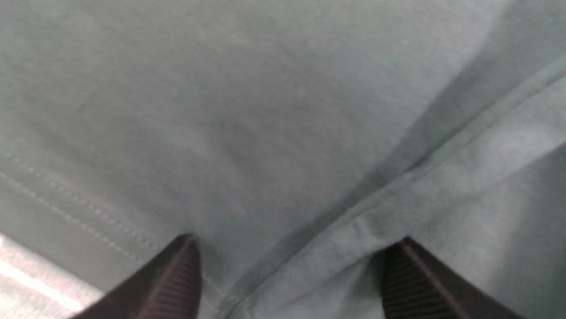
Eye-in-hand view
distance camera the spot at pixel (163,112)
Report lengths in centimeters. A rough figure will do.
roughly 10cm
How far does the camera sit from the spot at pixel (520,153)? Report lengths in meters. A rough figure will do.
roughly 0.11m
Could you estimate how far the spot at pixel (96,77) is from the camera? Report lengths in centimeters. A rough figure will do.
roughly 10cm
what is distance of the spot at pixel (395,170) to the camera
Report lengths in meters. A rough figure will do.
roughly 0.11m
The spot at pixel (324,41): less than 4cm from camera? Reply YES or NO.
NO
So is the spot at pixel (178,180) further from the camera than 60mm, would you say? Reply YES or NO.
YES
